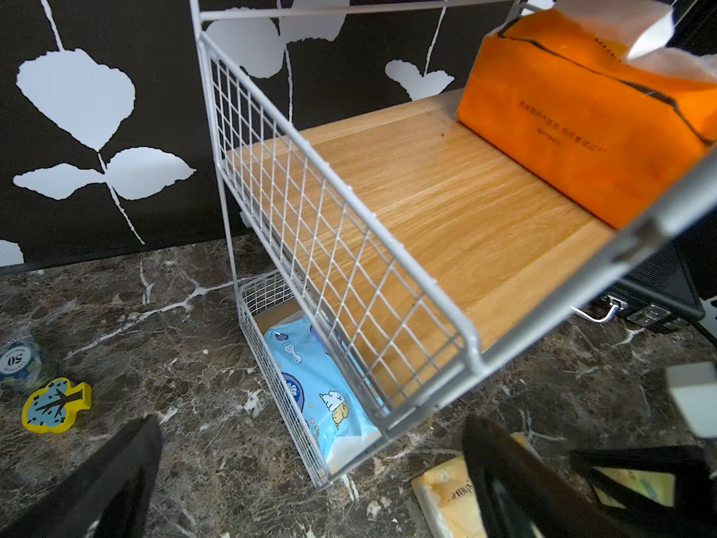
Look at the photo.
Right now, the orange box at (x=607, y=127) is 230 mm from the gripper tips.
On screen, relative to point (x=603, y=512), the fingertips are higher.
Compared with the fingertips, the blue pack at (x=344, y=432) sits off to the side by 26 mm right.
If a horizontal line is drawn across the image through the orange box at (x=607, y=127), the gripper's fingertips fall below it.
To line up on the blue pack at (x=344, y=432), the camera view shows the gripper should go down.
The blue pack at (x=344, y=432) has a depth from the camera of 290 mm.
